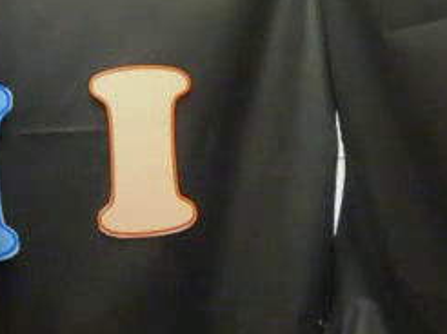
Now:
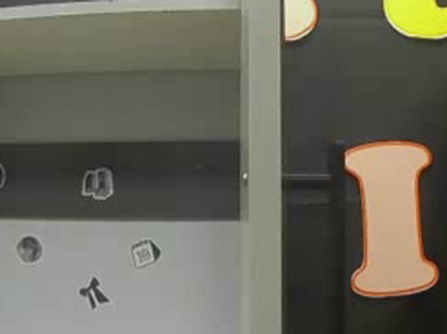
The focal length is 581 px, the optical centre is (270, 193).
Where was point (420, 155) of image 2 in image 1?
[178, 81]
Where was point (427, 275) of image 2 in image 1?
[184, 214]
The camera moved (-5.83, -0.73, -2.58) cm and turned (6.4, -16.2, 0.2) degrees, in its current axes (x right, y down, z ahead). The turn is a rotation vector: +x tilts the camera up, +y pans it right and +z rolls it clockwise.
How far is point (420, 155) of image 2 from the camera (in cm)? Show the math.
Same point in image 1: (178, 81)
Lens distortion: too large to triangulate
Depth ~ 39.3 cm
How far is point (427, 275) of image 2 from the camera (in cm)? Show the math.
Same point in image 1: (184, 214)
Lens distortion: too large to triangulate
Depth ~ 38.8 cm
